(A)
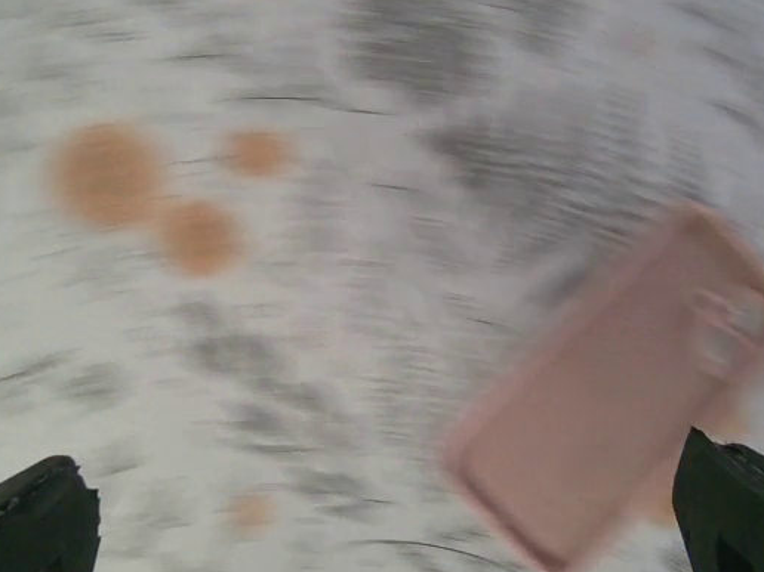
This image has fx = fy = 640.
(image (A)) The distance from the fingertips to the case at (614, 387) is 187 millimeters.
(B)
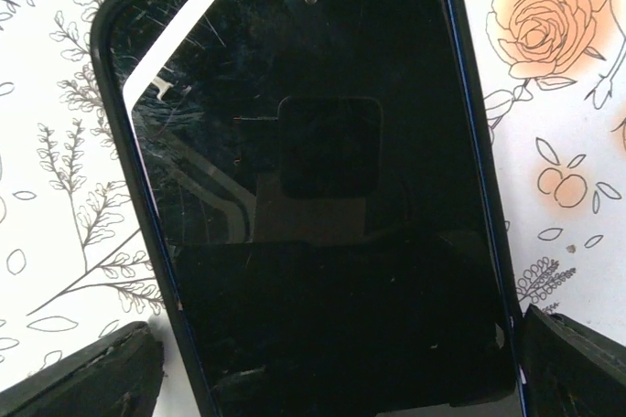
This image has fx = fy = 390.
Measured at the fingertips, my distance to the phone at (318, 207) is 33 millimeters.
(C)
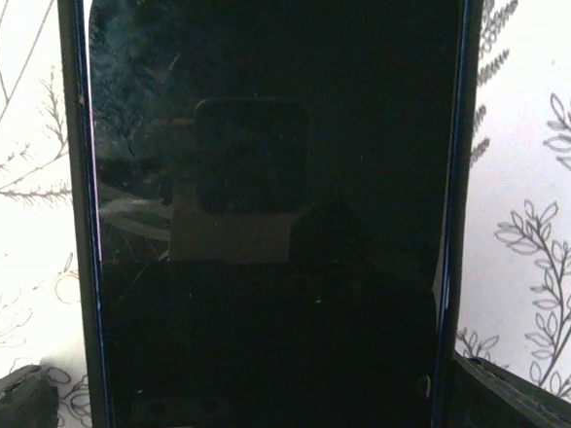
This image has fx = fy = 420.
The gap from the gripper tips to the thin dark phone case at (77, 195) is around 57 millimeters.
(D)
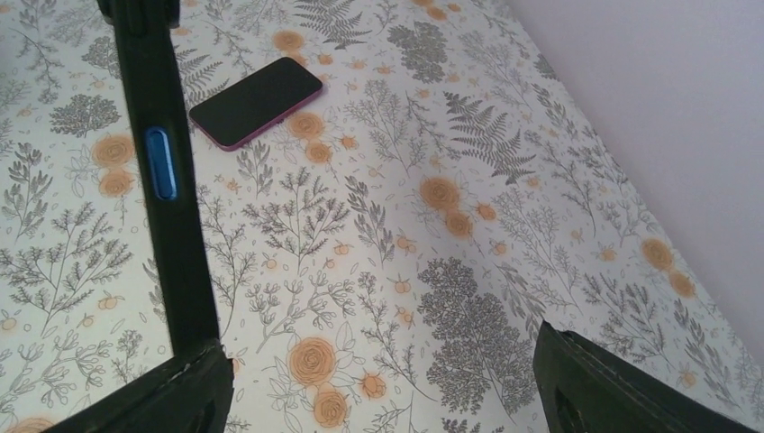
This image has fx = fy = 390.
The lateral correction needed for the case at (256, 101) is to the left.
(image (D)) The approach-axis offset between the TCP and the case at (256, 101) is 381 millimeters.
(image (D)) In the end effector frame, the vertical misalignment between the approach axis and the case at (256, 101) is 5 millimeters up.
